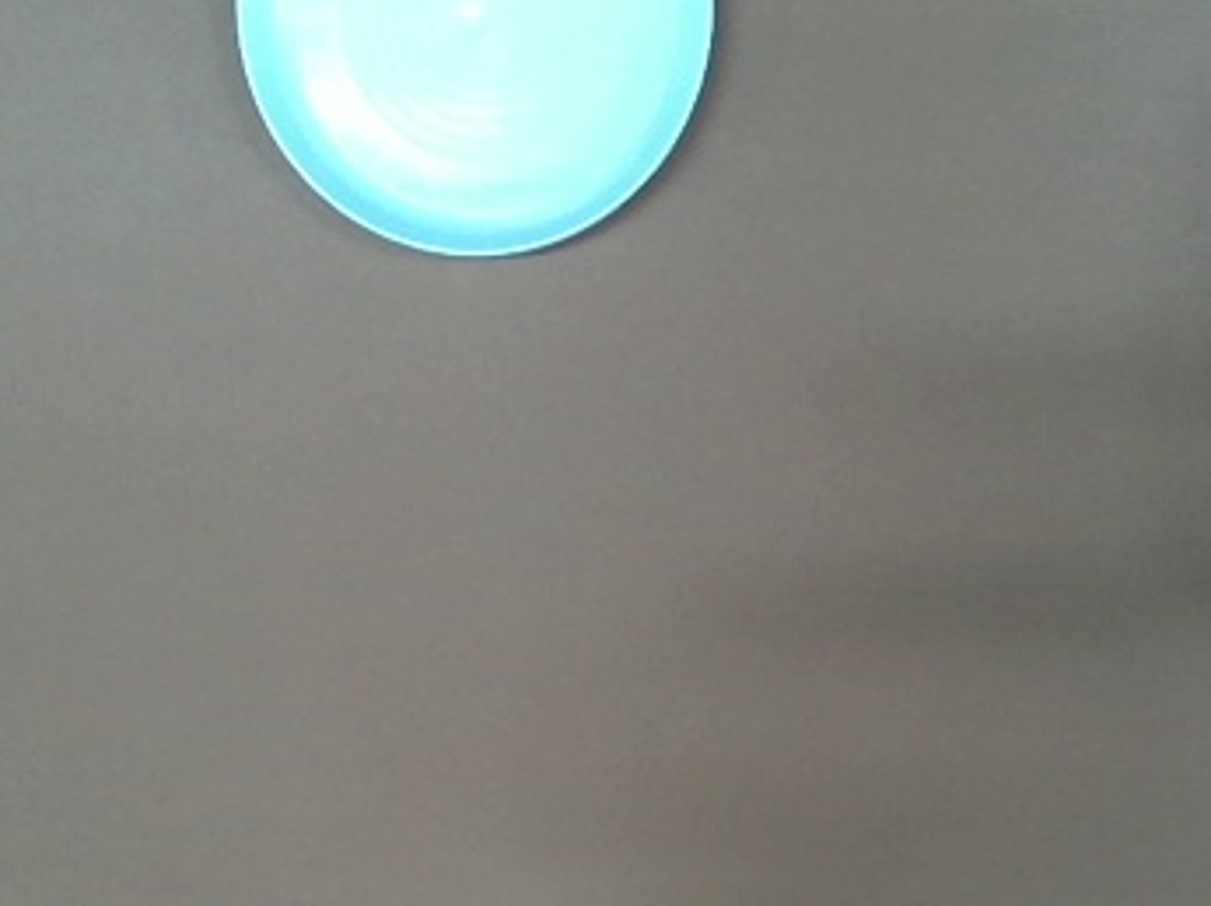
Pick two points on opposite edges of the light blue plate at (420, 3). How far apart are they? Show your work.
Physical size ~ 18.4 cm
Edges: (239, 3), (712, 3)
Size in pixels = 712 - 239 = 473 px
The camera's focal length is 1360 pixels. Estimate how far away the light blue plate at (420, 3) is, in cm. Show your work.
Distance from the camera = focal length * physical size / size in pixels = 1360 * 18.4 / 473 = 52.9 cm
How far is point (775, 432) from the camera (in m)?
0.572
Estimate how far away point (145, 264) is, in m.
0.566
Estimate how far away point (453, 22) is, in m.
0.535
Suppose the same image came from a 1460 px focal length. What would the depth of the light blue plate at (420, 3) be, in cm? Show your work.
Distance from the camera = focal length * physical size / size in pixels = 1460 * 18.4 / 473 = 56.8 cm
